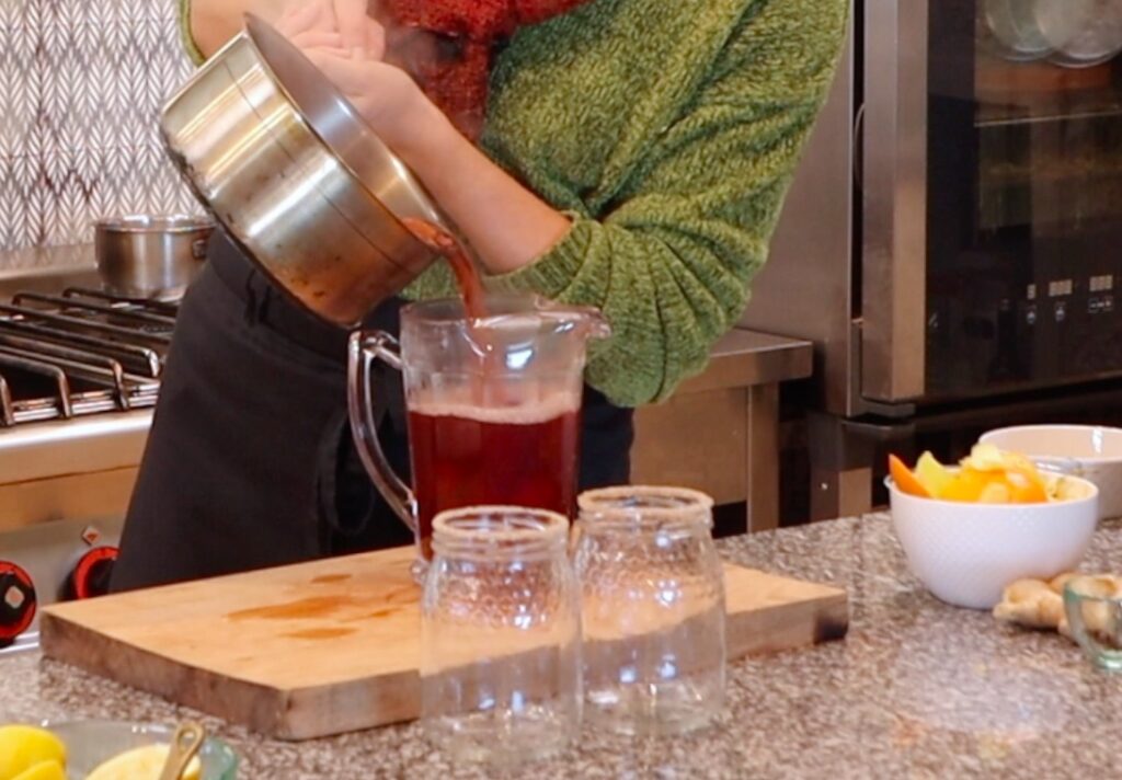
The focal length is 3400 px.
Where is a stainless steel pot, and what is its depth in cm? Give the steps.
Location: (297, 176)
Edge pixels: (205, 64), (393, 293)
Span in pixels = sqrt((393 - 205)^2 + (293 - 64)^2) = 296 px
Actual span ≈ 21.2 cm
Distance = focal length * actual span / span in pixels = 3400 * 21.2 / 296 = 243.5 cm
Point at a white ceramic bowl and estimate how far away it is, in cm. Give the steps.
Location: (989, 542)
Edge pixels: (904, 549), (1092, 534)
Span in pixels = sqrt((1092 - 904)^2 + (549 - 534)^2) = 189 px
Actual span ≈ 14.0 cm
Distance = focal length * actual span / span in pixels = 3400 * 14.0 / 189 = 251.9 cm
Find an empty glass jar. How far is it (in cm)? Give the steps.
Location: (500, 637)
Edge pixels: (497, 506), (502, 763)
Span in pixels = sqrt((502 - 497)^2 + (763 - 506)^2) = 257 px
Actual span ≈ 16.6 cm
Distance = focal length * actual span / span in pixels = 3400 * 16.6 / 257 = 219.6 cm
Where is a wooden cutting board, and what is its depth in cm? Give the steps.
Location: (339, 638)
Edge pixels: (47, 654), (844, 615)
Span in pixels = sqrt((844 - 47)^2 + (654 - 615)^2) = 798 px
Actual span ≈ 55.7 cm
Distance = focal length * actual span / span in pixels = 3400 * 55.7 / 798 = 237.3 cm
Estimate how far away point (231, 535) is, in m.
2.90
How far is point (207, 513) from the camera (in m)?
2.90
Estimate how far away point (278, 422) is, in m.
2.87
